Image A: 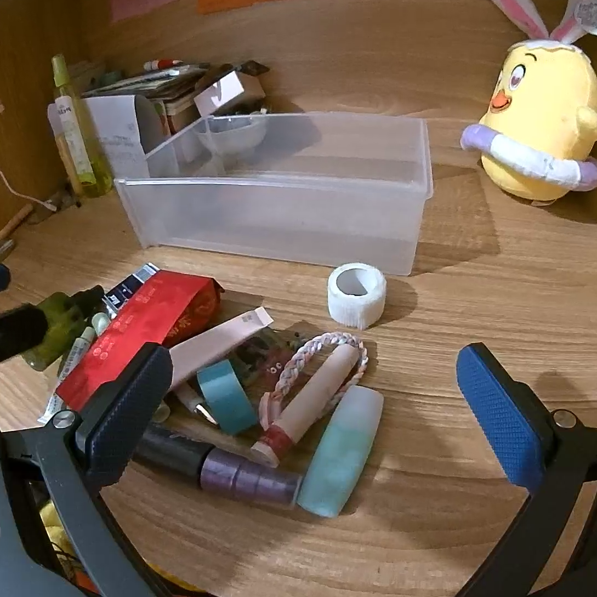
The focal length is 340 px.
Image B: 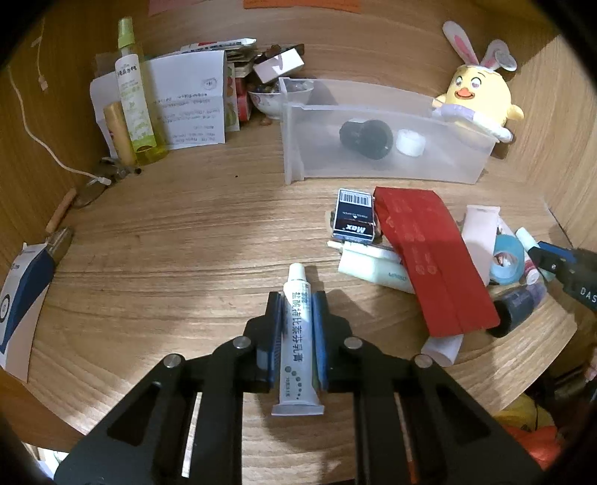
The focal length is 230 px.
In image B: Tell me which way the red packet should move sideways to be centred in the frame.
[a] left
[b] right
a

